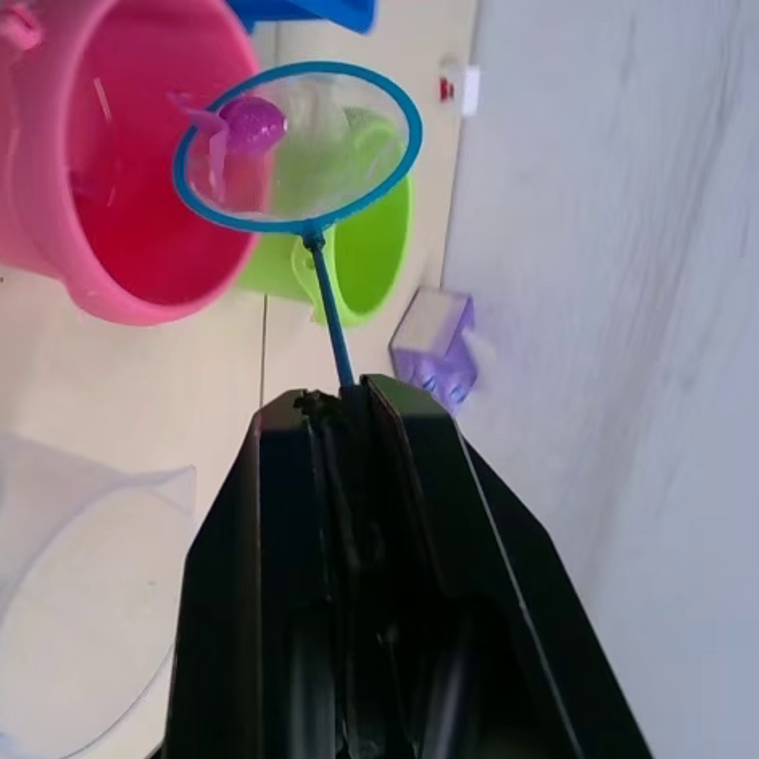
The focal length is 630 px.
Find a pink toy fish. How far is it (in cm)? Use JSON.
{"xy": [248, 124], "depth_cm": 19.7}
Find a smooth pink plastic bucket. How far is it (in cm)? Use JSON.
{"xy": [44, 124], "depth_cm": 16.8}
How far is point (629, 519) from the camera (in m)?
0.770
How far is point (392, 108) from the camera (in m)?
0.194
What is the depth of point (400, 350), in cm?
69.8
